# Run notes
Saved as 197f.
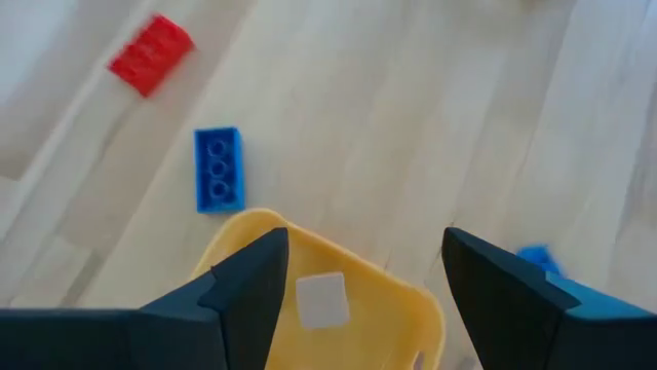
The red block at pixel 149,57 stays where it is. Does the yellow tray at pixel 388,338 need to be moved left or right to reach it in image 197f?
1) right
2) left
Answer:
2
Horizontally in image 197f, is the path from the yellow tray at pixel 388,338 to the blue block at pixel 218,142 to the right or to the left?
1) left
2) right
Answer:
1
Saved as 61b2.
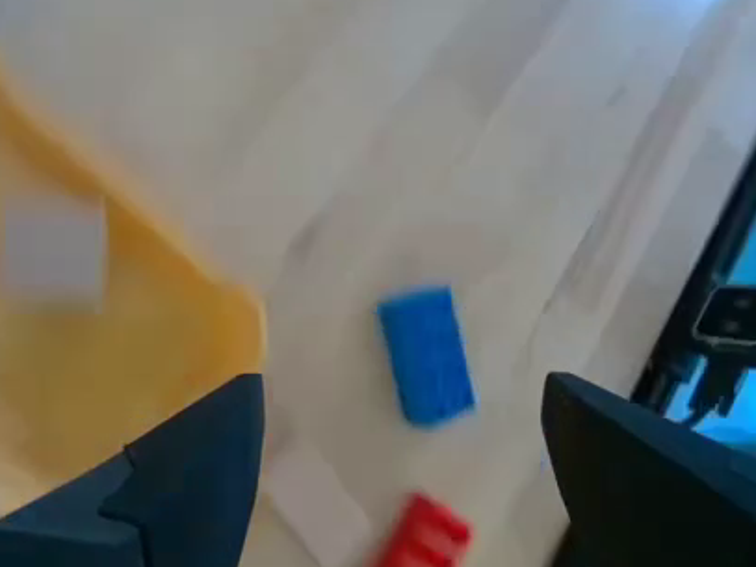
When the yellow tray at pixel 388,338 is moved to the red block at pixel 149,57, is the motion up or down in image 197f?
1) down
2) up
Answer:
2
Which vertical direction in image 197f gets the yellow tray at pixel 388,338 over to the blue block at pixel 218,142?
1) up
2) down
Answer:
1
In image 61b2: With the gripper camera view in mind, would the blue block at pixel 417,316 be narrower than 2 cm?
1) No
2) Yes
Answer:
1
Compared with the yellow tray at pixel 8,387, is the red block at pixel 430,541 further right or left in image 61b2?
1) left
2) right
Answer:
2
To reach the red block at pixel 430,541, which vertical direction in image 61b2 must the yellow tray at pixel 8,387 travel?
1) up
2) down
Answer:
2
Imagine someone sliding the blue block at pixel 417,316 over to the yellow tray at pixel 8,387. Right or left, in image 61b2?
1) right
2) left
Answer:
2
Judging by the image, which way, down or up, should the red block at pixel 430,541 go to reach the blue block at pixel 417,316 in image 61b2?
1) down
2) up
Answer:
2
